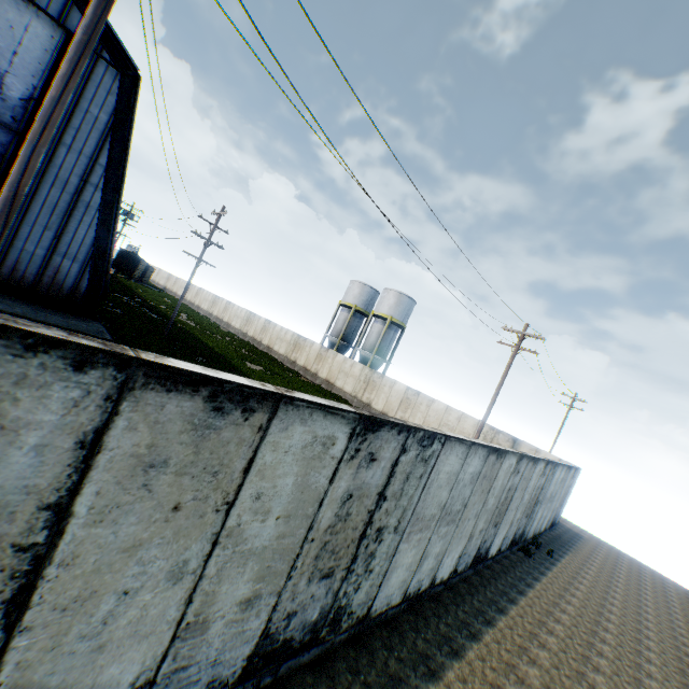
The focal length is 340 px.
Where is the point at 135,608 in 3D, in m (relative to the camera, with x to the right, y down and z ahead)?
(-1.67, 2.10, 2.74)

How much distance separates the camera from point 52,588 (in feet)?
7.47

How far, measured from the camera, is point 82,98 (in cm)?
1430

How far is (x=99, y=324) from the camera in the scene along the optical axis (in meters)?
16.2

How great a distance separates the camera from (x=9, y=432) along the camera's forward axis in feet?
6.19

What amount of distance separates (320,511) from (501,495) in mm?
7220

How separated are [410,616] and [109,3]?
37.4 ft

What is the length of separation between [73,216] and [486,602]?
20.8m

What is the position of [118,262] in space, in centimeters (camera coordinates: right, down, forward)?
(-3470, -1267, 5300)

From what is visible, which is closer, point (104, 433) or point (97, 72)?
point (104, 433)

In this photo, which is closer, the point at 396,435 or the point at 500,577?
the point at 396,435

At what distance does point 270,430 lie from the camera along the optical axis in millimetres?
3141

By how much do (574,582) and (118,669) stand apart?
15.7m

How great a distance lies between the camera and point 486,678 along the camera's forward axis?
6.27 metres

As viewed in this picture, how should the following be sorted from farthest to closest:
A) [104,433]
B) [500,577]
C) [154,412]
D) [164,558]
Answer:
[500,577]
[164,558]
[154,412]
[104,433]

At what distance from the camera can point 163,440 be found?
2.49 m

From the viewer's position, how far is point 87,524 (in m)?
2.31

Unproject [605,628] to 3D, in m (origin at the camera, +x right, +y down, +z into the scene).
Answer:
(7.86, 8.54, 10.37)

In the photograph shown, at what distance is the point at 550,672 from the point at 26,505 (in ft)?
33.0

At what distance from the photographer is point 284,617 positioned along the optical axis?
164 inches

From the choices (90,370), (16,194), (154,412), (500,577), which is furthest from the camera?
(500,577)

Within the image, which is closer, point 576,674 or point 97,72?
point 576,674

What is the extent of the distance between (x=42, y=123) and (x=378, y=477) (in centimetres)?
658
